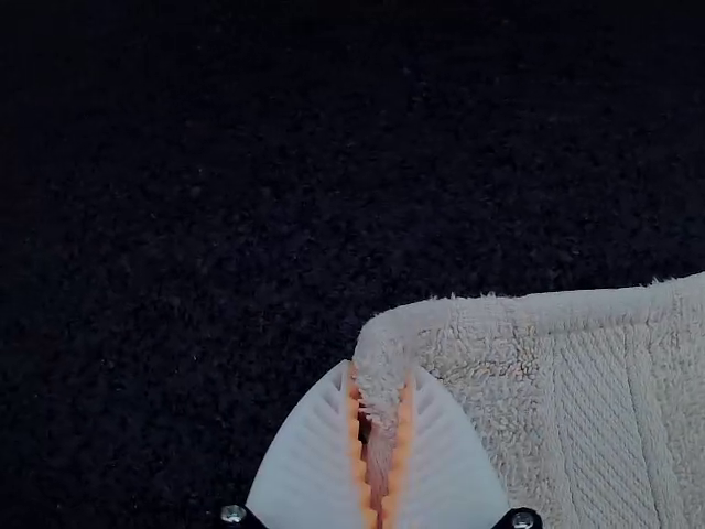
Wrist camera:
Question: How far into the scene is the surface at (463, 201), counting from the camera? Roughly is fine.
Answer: 13 cm.

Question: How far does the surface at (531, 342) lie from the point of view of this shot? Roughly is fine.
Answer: 12 cm.

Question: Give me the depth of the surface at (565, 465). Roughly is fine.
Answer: 12 cm.

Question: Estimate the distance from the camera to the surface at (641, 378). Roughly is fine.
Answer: 12 cm.

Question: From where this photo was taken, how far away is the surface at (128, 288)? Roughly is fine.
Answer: 12 cm.

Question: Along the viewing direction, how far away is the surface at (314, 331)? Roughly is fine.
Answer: 12 cm.

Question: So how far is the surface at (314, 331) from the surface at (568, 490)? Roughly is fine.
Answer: 6 cm.

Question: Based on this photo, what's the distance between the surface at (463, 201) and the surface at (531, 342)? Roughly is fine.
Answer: 3 cm.

